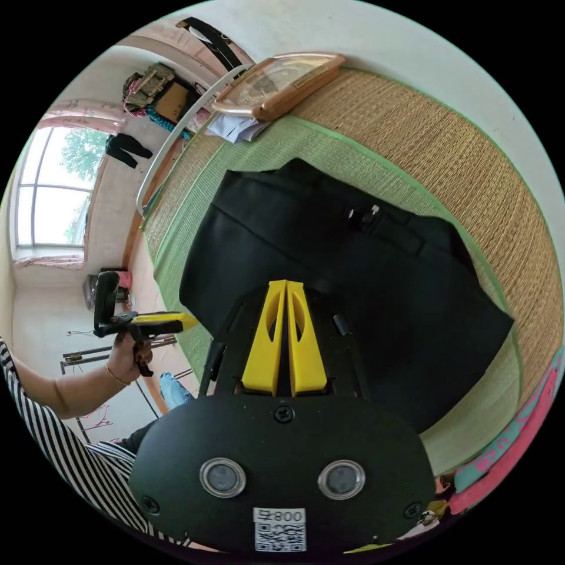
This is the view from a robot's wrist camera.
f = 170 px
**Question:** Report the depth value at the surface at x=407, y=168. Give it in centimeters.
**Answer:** 21.7 centimeters.

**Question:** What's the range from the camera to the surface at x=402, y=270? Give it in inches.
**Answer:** 7.8 inches.

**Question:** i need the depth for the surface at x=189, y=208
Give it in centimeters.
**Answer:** 52.3 centimeters.

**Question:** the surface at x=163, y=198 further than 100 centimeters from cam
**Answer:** No.

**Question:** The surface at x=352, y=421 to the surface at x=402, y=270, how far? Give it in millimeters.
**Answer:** 220 millimeters.

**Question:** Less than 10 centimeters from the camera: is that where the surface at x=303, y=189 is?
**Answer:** No.

